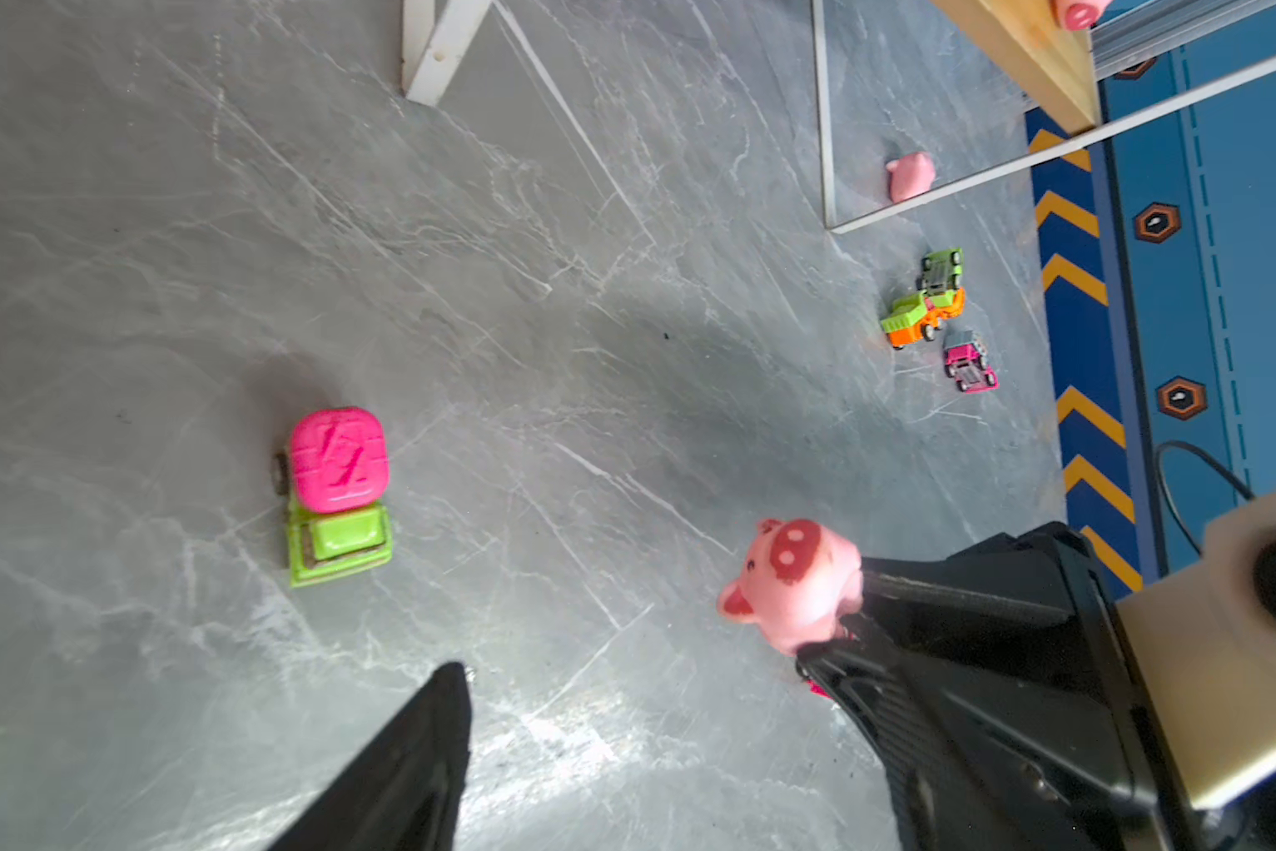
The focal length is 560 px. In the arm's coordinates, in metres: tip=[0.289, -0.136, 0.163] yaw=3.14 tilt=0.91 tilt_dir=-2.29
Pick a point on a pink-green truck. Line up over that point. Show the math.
Pink-green truck: at (336, 495)
Where the gripper would land: (411, 579)
Gap right in the image ≈ -0.032 m
Gap up in the image ≈ 0.030 m
Image right, in the arm's axes = (cos(yaw), sin(yaw)) = (cos(3.14), sin(3.14)) = (-1.000, 0.002)
Image up, in the arm's axes = (-sin(yaw), cos(yaw)) = (-0.002, -1.000)
Move = gap right · image right + gap up · image up = -0.032 · (-1.000, 0.002) + 0.030 · (-0.002, -1.000) = (0.032, -0.030) m
Target = tip + move = (0.289, -0.136) + (0.032, -0.030) = (0.321, -0.166) m
Length of the move = √(0.032² + (-0.030)²) = 0.044 m
Lined up to begin with (within 0.02 m)? 0.044 ≥ 0.02, so no
